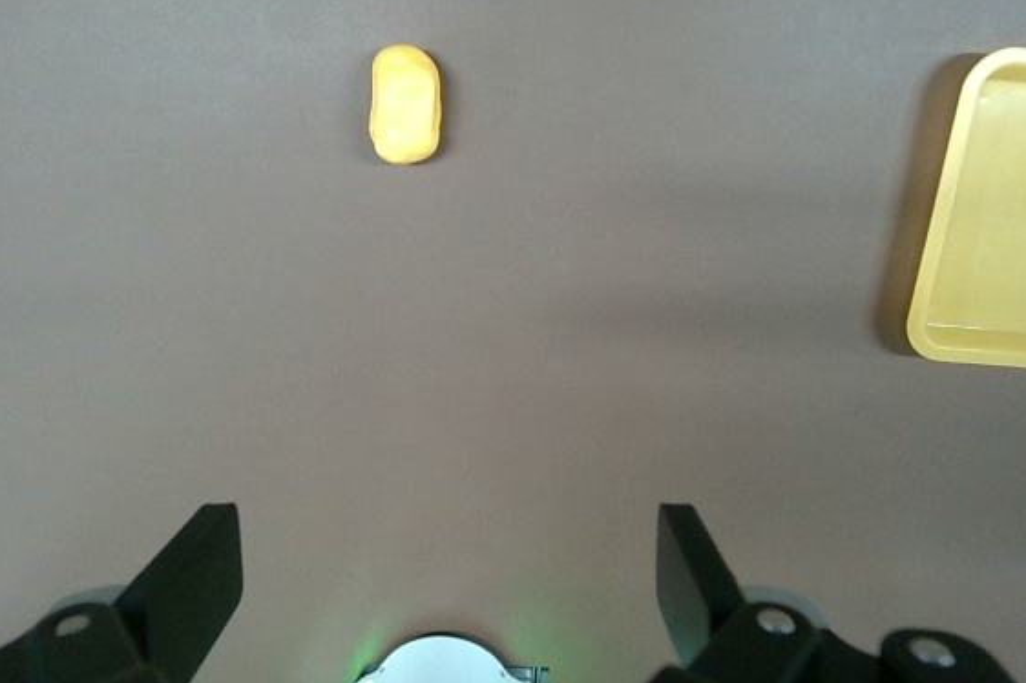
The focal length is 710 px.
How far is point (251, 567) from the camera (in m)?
0.710
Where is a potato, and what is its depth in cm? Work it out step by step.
Location: (406, 103)
Edges: (405, 44), (405, 163)
Apparent size = 163 - 44 = 119 px
Actual size: about 9.0 cm
Depth = focal length * actual size / apparent size = 710 * 9.0 / 119 = 53.7 cm
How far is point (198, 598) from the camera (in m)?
0.130
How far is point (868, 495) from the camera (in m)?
0.667
